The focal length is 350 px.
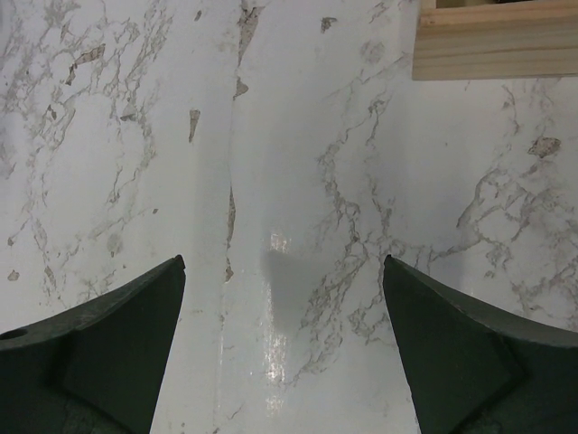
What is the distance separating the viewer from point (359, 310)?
0.181 m

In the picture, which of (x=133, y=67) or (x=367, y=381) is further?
(x=133, y=67)

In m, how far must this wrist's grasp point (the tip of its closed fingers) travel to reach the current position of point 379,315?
0.063

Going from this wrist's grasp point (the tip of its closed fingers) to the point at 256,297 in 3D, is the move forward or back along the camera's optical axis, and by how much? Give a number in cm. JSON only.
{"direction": "forward", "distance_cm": 4.8}

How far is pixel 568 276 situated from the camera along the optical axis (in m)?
0.155

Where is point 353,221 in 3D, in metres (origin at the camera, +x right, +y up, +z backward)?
(0.035, -0.002, -0.185)

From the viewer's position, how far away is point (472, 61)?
15.6 centimetres

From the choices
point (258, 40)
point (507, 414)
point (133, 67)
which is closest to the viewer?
point (507, 414)

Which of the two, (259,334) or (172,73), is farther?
(172,73)

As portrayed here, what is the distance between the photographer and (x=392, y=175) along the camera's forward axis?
18.1 centimetres

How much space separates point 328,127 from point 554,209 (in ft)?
0.374

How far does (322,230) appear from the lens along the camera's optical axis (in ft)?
0.621

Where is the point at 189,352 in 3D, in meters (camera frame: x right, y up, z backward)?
(-0.058, -0.079, -0.208)

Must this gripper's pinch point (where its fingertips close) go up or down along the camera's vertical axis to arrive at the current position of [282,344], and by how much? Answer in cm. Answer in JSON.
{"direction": "down", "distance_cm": 4.8}

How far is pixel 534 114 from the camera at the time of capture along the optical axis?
0.164 metres

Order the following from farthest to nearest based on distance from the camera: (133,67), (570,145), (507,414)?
1. (133,67)
2. (570,145)
3. (507,414)

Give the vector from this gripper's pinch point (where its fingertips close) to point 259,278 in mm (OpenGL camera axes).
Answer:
(-14, -13, -49)

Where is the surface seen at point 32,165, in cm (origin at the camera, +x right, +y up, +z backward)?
(-18.6, 3.8, -25.5)

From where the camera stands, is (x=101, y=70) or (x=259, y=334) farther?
(x=101, y=70)

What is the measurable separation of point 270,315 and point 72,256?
146 mm

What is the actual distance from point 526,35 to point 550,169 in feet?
0.201

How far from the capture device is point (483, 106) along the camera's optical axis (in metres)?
0.170

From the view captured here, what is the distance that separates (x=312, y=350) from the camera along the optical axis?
186mm

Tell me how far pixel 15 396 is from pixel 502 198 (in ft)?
0.609

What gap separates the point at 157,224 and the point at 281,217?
81mm

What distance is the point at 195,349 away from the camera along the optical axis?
206mm

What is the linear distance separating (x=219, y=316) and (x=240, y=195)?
0.231ft
